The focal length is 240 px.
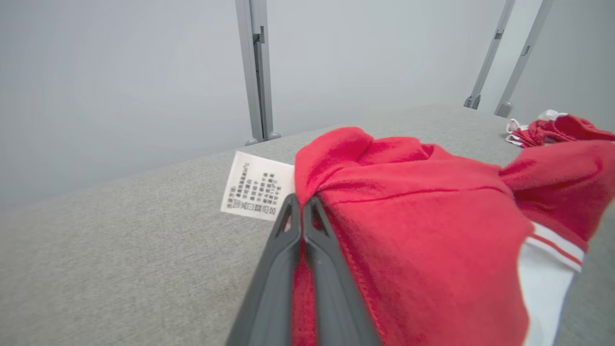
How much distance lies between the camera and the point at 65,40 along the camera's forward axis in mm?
369

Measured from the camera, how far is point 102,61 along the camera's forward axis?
1.342ft

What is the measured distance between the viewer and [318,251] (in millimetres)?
75

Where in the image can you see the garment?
[423,231]

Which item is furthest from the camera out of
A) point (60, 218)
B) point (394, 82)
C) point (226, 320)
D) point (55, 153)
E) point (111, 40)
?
point (394, 82)

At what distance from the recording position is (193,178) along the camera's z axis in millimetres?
279

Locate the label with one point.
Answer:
(257,186)

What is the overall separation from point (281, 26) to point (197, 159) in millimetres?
416

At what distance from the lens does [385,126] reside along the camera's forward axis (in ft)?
1.37

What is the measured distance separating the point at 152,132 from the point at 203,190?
14.42 inches

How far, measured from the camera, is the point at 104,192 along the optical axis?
0.26 meters

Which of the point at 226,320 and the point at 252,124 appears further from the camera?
the point at 252,124

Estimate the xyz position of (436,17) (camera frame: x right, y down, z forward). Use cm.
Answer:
(42.1, -54.8, 74.3)

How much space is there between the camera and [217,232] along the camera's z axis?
201 millimetres

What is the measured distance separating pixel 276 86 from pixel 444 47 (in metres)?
0.66

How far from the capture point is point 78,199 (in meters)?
0.25

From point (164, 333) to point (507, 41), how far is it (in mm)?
1372

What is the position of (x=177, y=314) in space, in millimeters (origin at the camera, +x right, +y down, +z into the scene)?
(-82, 82, 147)
